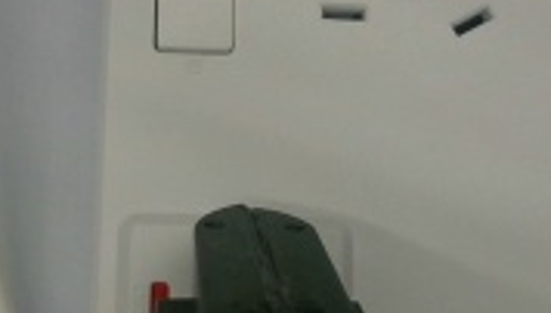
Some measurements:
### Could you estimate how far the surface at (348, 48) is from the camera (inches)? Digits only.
4.8

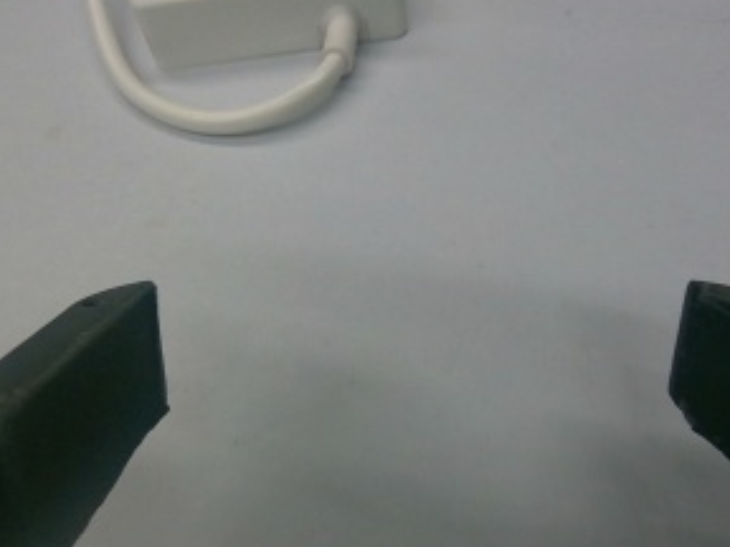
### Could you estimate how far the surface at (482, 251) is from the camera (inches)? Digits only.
5.4

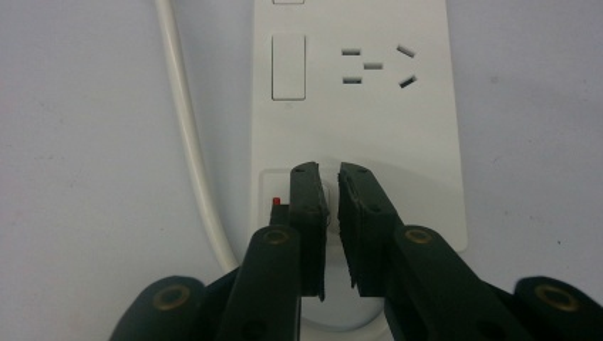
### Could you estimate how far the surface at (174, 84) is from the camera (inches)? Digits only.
5.2

